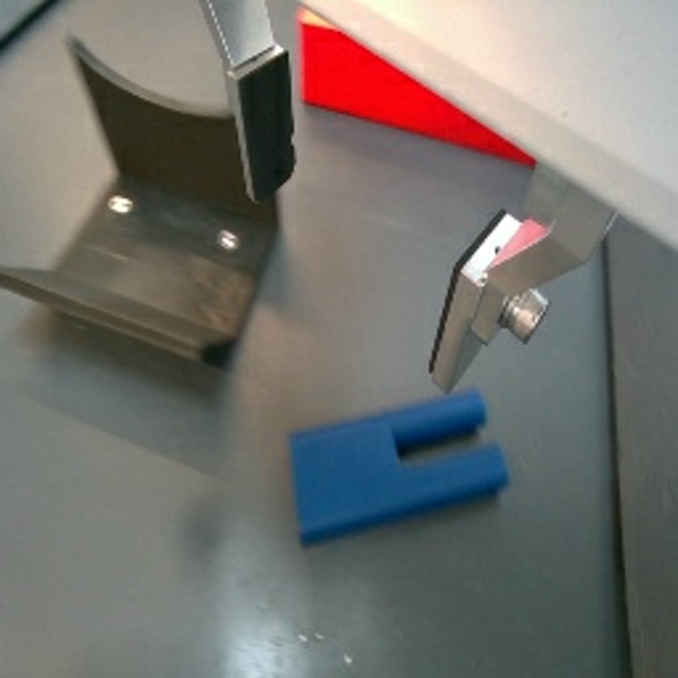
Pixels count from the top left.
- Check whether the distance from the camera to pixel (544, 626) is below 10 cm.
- No
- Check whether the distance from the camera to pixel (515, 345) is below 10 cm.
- No
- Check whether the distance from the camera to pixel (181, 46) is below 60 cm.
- Yes
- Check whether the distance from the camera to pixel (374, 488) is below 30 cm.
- Yes
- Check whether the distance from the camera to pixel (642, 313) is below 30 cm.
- Yes
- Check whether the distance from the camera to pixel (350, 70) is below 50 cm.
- Yes
